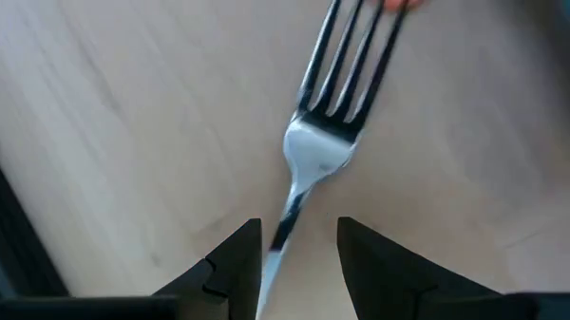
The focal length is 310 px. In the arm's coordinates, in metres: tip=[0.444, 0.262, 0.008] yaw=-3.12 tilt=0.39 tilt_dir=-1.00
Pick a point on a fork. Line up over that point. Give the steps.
Fork: pixel (323, 142)
Spot straight below the gripper: (296, 227)
Error right in the picture ≈ 0.009 m
Error up in the picture ≈ 0.030 m
Picture right, in the arm's axes = (cos(yaw), sin(yaw)) = (cos(-3.12), sin(-3.12)) = (-1.000, -0.022)
Picture up, in the arm's axes = (-sin(yaw), cos(yaw)) = (0.022, -1.000)
Move = error right × picture right + error up × picture up = 0.009 × (-1.000, -0.022) + 0.030 × (0.022, -1.000) = (-0.008, -0.030) m
Goal = tip + move = (0.444, 0.262) + (-0.008, -0.030) = (0.436, 0.232) m
Length of the move = √((-0.008)² + (-0.030)²) = 0.031 m
Lined up before moving (within 0.02 m)? 0.031 ≥ 0.02, so no
